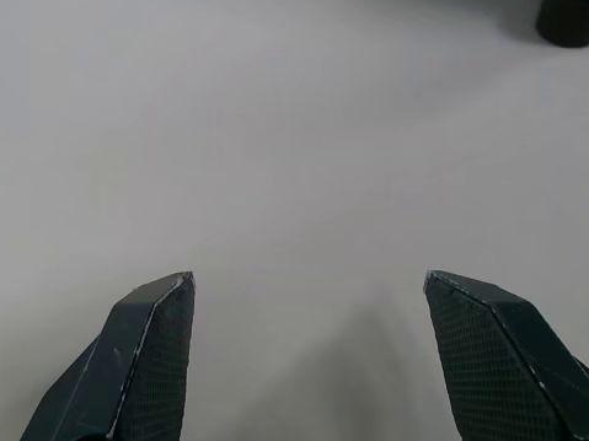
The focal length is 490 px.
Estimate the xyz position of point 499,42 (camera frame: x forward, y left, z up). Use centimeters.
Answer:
(19.5, -7.9, 6.9)

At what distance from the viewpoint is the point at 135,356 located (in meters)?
0.07

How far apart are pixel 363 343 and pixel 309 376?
15mm

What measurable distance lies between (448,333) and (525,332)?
0.03m

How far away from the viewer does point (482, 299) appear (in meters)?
0.08

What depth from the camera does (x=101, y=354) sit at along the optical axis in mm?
65

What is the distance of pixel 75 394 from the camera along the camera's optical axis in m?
0.06

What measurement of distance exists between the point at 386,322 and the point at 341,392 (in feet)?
0.07

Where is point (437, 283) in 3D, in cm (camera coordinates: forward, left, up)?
(10.2, -2.9, -1.3)

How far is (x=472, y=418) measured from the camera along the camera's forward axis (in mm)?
82

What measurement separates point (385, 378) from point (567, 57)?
14.6cm

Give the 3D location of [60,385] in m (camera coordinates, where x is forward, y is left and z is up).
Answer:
(0.061, 0.031, -0.022)

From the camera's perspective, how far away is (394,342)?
11.4 cm

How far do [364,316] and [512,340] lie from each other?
5.2 cm

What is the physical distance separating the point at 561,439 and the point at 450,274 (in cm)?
4.6

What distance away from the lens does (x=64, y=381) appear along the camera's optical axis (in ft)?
0.20

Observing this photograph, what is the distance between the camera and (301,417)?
10.5 cm

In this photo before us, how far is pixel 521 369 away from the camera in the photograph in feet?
0.22
